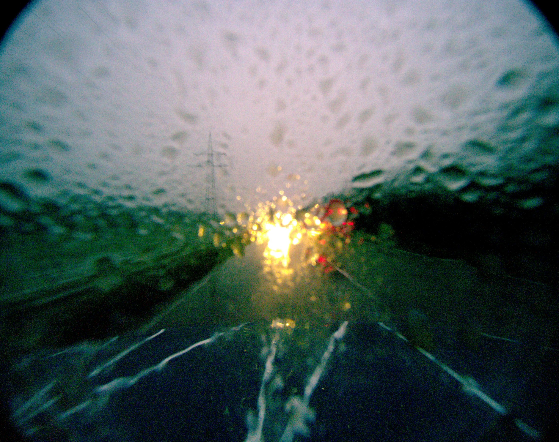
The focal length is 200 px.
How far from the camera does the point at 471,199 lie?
11.7 meters

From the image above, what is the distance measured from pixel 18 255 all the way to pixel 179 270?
26817 mm

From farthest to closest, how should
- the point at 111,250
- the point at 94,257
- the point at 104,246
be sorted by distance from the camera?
the point at 104,246 > the point at 111,250 > the point at 94,257

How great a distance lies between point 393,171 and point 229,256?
1861 cm

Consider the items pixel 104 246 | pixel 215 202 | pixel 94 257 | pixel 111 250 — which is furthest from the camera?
pixel 215 202

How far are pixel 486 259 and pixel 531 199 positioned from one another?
10.5 ft

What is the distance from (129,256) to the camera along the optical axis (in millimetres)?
18622

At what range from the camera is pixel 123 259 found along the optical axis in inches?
685

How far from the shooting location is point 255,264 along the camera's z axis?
296 inches

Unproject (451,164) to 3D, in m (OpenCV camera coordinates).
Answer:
(14.28, -4.87, 16.44)

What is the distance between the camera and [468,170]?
1615 cm

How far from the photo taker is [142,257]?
18.1 m

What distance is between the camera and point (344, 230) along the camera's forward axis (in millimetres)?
11171

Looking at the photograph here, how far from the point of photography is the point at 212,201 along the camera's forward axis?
6449 cm

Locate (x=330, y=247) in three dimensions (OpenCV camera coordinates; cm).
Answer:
(289, 140, 1140)

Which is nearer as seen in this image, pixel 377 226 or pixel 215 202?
pixel 377 226

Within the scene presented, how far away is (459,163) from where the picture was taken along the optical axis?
1566 cm

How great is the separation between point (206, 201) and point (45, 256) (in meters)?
46.8

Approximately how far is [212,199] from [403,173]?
57086 millimetres

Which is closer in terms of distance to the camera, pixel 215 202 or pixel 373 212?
pixel 373 212

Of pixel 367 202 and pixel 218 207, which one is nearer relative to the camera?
pixel 367 202

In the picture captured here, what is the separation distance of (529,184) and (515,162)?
4.75 metres

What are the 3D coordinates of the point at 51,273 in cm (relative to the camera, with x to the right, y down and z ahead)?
(-1512, 329, 1294)
